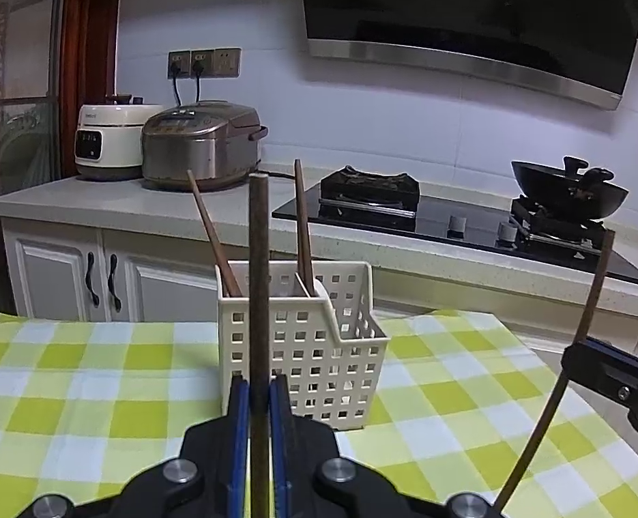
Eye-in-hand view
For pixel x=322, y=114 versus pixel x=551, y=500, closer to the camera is pixel x=551, y=500.
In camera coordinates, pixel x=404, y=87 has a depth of 114.2 cm.
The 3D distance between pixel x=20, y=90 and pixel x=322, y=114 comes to 98.7 cm.
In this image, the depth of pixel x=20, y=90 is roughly 104.0 cm.
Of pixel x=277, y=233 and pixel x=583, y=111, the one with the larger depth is pixel x=583, y=111.
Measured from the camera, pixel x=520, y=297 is 66.6 cm away.
